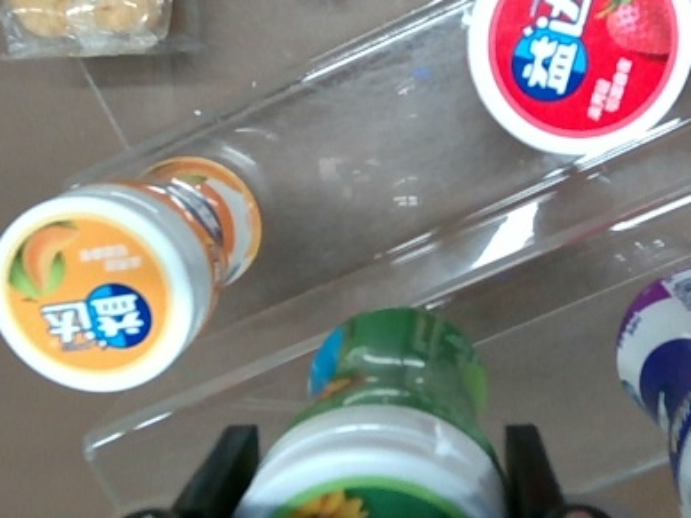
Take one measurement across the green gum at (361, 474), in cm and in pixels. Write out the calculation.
True size ≈ 4.5 cm
Edges: (256, 474), (501, 474)
Size in pixels = 501 - 256 = 245 px
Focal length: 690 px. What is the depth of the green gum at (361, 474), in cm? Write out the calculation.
Distance = focal length · true size / size in pixels = 690 · 4.5 / 245 = 12.7 cm
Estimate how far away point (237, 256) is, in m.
0.232
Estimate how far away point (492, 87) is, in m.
0.167
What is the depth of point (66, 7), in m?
0.276
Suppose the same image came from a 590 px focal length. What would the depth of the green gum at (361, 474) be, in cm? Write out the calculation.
Distance = focal length · true size / size in pixels = 590 · 4.5 / 245 = 10.8 cm
